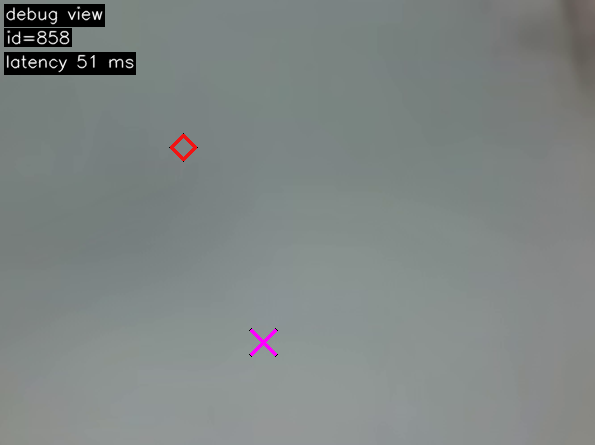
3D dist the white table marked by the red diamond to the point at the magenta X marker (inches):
3.7
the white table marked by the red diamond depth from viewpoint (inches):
17.6
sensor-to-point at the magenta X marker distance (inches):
15.7
